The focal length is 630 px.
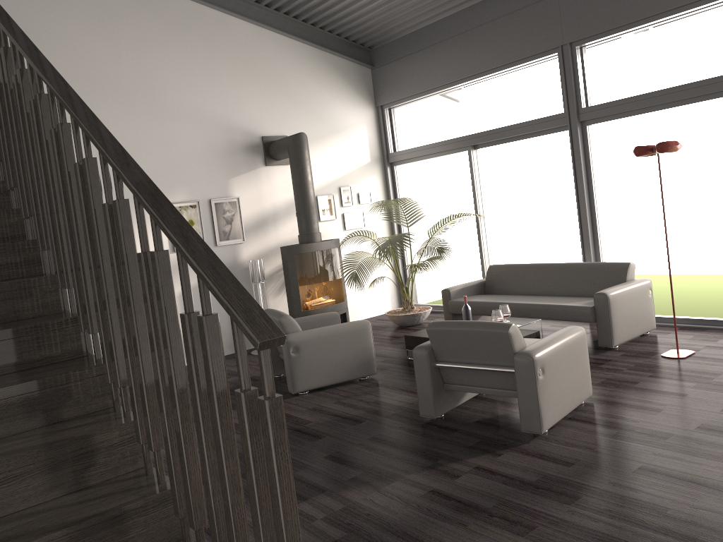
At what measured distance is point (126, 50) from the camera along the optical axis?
7.08 meters

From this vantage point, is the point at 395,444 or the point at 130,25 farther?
the point at 130,25

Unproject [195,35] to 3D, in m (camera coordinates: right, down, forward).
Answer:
(-2.02, -2.57, 7.60)

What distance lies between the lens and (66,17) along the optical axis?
6.70 metres

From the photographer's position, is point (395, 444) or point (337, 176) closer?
point (395, 444)

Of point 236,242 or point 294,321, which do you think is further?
point 236,242

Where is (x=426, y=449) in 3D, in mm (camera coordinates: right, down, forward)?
(409, 1272, 3915)

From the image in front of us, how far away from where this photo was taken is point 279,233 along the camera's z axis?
8.24 m

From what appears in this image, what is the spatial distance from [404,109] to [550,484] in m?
7.29

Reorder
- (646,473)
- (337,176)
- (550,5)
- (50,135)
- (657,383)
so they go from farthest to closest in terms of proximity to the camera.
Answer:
1. (337,176)
2. (550,5)
3. (657,383)
4. (646,473)
5. (50,135)

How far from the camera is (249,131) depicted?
801 cm

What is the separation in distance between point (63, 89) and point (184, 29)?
5.63m

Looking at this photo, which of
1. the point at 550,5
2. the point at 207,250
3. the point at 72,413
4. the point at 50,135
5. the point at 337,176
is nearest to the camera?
the point at 207,250

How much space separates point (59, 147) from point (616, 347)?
4.97 meters

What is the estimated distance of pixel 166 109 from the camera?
735 cm

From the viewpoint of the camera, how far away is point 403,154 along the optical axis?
29.7ft

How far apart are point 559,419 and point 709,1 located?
4.18 meters

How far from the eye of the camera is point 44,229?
2.88m

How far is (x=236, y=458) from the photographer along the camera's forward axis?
5.38 ft

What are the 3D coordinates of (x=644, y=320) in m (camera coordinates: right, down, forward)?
(2.72, 0.70, 6.01)

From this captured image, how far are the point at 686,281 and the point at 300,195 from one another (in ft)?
18.2

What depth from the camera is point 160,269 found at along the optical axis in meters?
1.81

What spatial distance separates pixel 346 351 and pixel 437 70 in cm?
437
